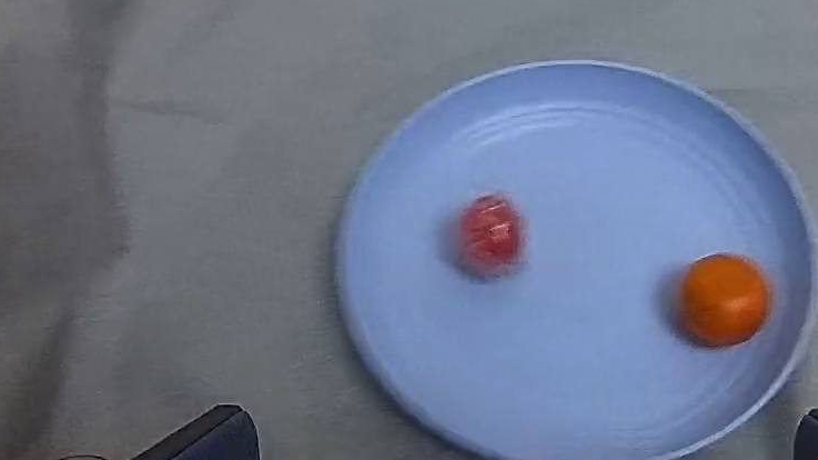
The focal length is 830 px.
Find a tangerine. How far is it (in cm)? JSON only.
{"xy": [725, 297], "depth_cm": 31.4}
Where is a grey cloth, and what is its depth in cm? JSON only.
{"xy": [84, 237], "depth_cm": 32.8}
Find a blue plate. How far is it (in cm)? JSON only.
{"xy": [558, 367], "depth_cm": 32.4}
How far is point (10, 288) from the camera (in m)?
0.28
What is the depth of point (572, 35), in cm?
43.1
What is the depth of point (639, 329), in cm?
33.3
